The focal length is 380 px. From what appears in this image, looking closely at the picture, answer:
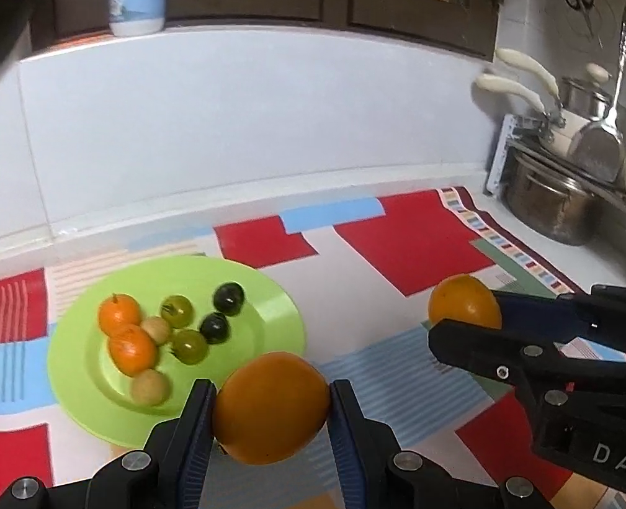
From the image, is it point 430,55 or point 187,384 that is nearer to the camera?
point 187,384

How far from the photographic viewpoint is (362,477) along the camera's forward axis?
73 mm

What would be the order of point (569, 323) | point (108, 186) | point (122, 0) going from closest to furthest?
point (569, 323) → point (122, 0) → point (108, 186)

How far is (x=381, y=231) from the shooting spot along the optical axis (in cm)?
49.7

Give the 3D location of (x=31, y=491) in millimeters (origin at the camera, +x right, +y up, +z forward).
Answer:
(-58, -48, 51)

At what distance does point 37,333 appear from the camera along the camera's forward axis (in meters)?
0.287

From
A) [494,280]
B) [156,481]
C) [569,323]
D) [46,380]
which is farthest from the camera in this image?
[494,280]

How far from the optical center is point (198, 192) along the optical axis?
1.396 ft

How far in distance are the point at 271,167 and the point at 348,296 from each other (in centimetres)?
18.9

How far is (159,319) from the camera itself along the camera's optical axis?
0.952 feet

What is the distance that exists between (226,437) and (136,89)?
1.157 ft

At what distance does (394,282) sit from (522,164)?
0.366 m

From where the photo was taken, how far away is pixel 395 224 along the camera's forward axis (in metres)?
0.516

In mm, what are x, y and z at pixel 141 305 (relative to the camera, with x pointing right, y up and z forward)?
(-159, -46, 326)

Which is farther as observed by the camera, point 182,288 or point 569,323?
point 182,288

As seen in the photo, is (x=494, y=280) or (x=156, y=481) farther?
(x=494, y=280)

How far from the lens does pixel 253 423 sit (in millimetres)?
92

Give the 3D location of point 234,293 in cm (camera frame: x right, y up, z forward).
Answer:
(-6.8, -3.4, 32.7)

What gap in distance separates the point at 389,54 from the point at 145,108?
1.028ft

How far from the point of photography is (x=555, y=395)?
0.087 m

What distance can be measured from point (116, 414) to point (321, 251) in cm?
29.2

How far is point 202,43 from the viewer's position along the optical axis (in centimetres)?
33.7

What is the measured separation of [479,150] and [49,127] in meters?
0.664
